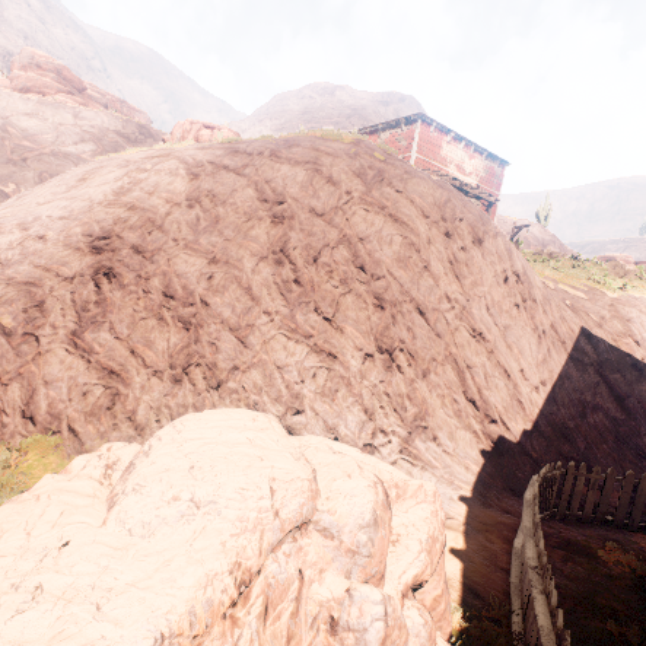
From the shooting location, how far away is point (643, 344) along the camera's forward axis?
45.7 ft

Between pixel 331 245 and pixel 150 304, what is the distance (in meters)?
4.50

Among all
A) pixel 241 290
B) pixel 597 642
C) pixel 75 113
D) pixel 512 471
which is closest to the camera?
pixel 597 642

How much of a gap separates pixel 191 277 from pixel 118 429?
410 cm

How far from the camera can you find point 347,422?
347 inches

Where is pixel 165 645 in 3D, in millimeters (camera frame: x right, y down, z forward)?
(-679, 1385, 1821)

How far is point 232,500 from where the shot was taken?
104 inches

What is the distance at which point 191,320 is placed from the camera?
9720 mm

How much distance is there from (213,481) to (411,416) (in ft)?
23.1

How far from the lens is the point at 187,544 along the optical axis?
7.58 feet

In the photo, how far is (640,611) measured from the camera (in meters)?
5.53

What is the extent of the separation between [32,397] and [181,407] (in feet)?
8.51

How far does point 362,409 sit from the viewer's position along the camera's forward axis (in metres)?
9.10

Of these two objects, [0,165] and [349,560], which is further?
[0,165]

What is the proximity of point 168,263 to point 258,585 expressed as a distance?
9529 mm

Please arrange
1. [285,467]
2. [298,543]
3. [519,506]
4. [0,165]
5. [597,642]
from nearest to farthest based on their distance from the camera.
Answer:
[298,543] < [285,467] < [597,642] < [519,506] < [0,165]

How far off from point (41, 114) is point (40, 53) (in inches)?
507

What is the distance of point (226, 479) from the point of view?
2.80m

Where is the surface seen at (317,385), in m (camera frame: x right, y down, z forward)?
(-0.14, 1.27, 9.21)

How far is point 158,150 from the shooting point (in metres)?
15.9

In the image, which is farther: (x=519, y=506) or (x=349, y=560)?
(x=519, y=506)

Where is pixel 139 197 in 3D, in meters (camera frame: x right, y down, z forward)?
(-5.04, -3.37, 12.78)

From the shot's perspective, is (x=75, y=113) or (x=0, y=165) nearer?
(x=0, y=165)
